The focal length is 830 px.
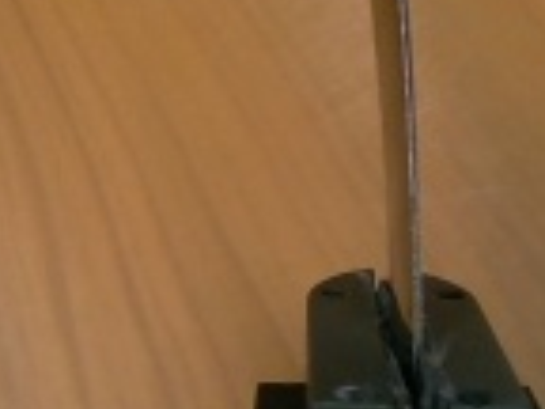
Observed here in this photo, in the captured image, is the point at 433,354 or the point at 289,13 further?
the point at 289,13

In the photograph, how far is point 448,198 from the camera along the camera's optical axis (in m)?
0.138

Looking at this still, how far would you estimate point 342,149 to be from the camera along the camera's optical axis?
142 mm

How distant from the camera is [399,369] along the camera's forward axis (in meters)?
0.084

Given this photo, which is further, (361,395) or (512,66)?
(512,66)

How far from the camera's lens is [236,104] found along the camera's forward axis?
145 millimetres

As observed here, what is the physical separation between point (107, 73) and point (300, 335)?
0.057m

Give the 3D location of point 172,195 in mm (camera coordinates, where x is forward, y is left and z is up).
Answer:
(139, 17, 1)

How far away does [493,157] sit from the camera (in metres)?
0.141

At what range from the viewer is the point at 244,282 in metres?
0.134

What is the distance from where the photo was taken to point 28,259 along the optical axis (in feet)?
0.445

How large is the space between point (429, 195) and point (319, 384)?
0.065m

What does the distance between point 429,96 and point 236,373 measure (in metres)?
0.058

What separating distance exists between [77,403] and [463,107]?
8.1 cm

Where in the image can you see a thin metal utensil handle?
(403, 107)

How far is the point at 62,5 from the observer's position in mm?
152

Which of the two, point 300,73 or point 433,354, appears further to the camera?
point 300,73

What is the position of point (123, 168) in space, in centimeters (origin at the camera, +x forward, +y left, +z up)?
(14.1, 2.5, 0.6)
